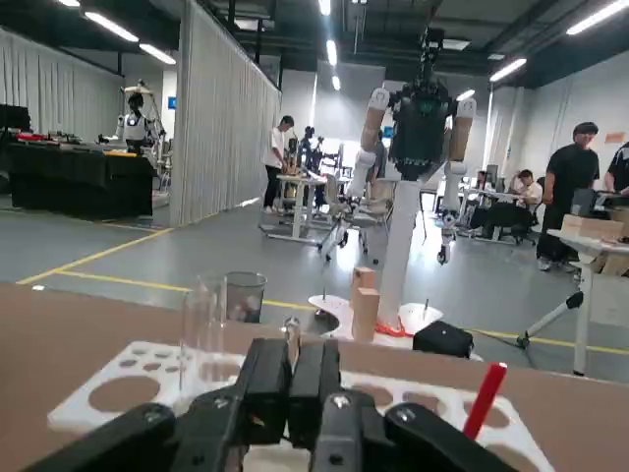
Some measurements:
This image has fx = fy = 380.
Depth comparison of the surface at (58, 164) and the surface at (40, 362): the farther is the surface at (58, 164).
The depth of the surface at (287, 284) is 301 cm.
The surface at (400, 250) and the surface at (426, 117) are 68 cm apart.
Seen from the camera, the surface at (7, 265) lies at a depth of 269 cm.
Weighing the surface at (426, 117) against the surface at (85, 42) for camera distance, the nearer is the surface at (426, 117).
